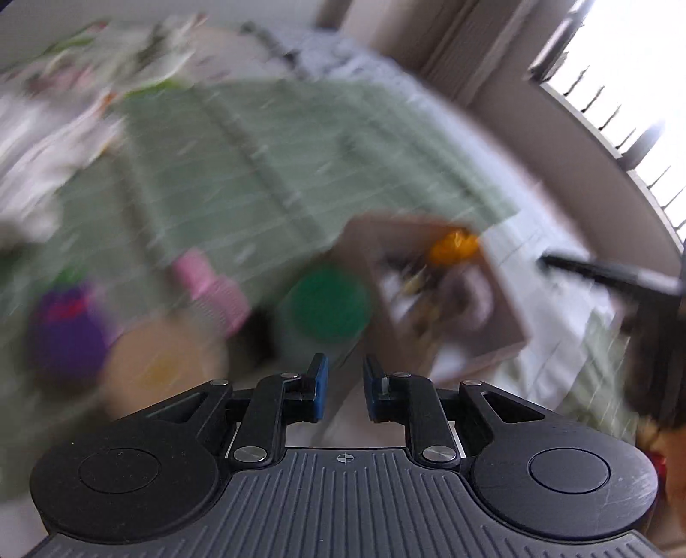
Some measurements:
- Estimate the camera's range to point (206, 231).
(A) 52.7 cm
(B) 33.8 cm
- B
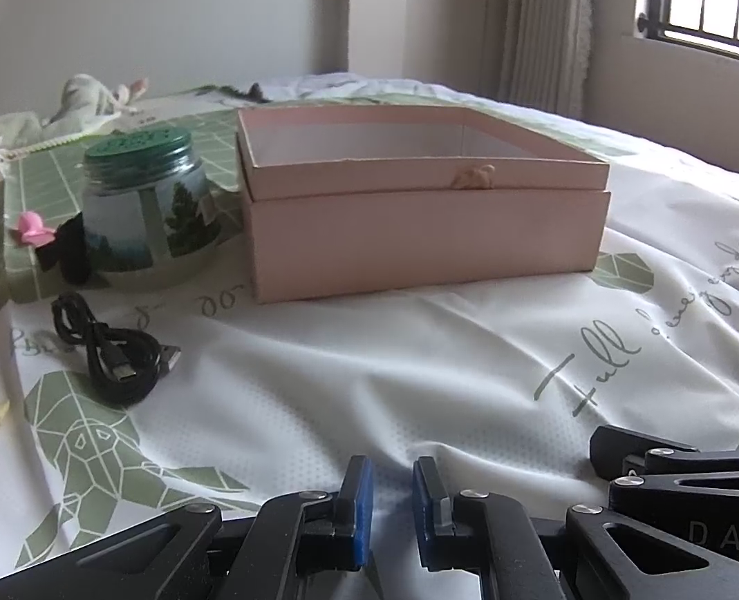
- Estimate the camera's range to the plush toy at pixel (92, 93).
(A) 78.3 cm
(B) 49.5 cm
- A
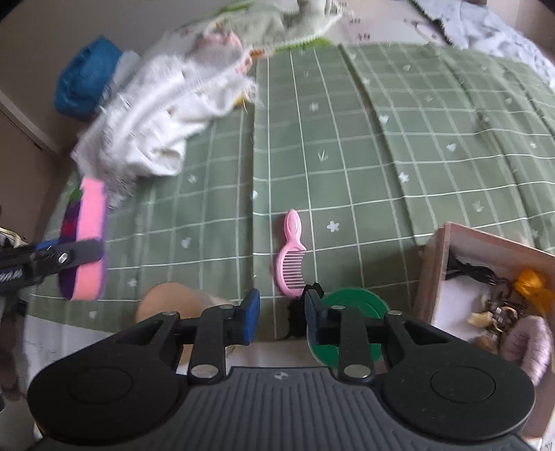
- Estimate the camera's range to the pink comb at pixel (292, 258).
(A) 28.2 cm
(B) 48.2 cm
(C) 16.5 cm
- A
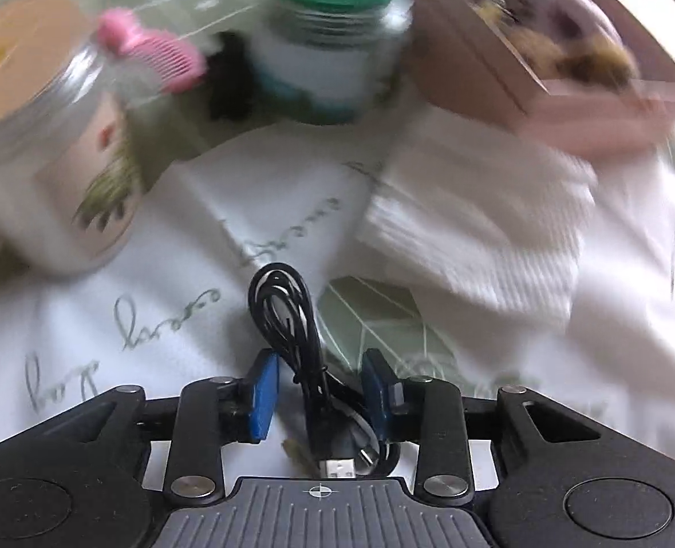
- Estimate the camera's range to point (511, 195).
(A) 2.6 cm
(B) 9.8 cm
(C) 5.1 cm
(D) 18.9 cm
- D
